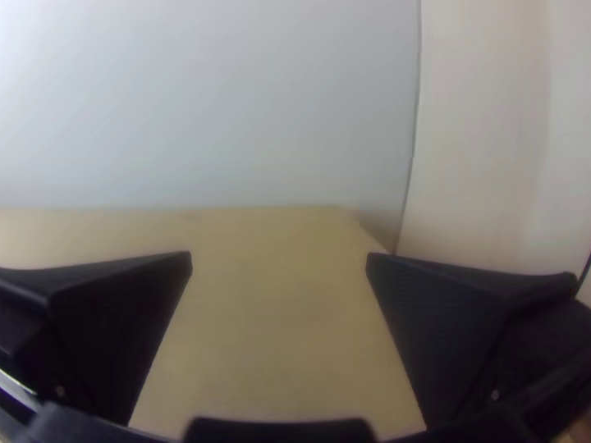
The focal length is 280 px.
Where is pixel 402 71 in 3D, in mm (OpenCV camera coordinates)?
(299, -397, 648)

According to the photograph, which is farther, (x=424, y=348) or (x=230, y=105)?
(x=230, y=105)

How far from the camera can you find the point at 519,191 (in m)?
0.460

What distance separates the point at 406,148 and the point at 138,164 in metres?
0.707

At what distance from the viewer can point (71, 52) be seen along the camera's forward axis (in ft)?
1.319

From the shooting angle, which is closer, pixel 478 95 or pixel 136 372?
pixel 136 372

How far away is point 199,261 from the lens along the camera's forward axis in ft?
1.225

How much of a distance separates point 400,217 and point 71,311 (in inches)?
34.50

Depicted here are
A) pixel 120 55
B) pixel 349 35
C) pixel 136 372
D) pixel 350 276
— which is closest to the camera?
pixel 136 372

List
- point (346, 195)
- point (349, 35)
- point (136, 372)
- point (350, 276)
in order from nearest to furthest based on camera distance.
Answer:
point (136, 372), point (350, 276), point (349, 35), point (346, 195)

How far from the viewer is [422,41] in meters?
0.622

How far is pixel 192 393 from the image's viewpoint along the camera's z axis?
0.622ft

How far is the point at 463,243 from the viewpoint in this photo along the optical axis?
24.98 inches

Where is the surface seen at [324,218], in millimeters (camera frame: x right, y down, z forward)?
(56, -5, 542)

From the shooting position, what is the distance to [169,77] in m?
0.505

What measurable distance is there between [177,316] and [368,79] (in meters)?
0.662

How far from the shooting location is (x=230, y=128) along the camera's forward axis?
0.591 metres

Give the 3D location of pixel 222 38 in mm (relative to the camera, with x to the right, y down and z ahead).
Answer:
(-157, -394, 501)

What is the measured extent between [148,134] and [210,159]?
157mm

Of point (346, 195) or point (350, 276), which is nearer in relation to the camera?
point (350, 276)

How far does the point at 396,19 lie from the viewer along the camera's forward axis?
0.582 metres

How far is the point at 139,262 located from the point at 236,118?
57.2 cm

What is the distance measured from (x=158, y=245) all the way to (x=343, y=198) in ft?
1.632
